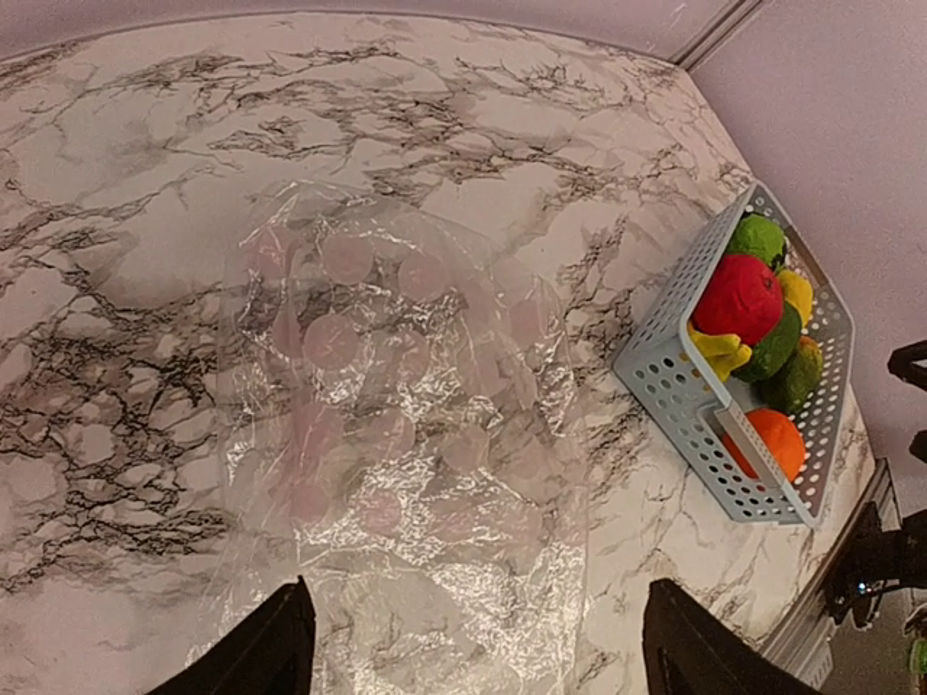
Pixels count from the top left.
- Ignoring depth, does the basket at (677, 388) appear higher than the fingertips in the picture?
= yes
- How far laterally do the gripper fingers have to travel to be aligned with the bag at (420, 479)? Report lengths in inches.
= left by 1.2
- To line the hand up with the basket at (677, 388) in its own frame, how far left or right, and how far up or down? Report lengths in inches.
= right by 5.6 and down by 2.7
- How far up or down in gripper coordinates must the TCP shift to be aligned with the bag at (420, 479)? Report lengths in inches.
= down by 3.7
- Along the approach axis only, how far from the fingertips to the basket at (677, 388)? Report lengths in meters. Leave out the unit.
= 0.223
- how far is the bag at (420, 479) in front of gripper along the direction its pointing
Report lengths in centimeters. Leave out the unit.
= 15.9
